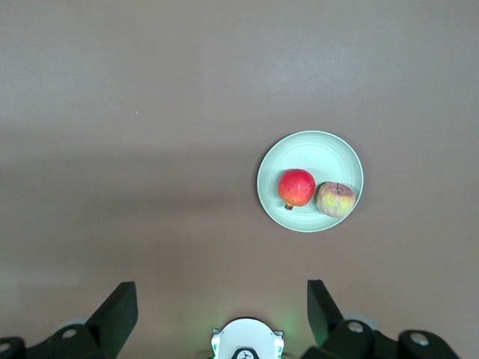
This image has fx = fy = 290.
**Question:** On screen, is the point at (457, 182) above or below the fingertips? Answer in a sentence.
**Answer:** The point at (457, 182) appears above the fingertips in the photo.

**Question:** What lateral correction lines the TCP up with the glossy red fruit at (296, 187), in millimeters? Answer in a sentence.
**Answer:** It comes to 124 millimetres to the right.

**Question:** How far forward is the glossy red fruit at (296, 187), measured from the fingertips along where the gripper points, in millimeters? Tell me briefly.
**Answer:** 410 millimetres in the pointing direction.

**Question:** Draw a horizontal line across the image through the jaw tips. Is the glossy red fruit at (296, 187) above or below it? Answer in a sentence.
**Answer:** The glossy red fruit at (296, 187) appears above the jaw tips in the image.

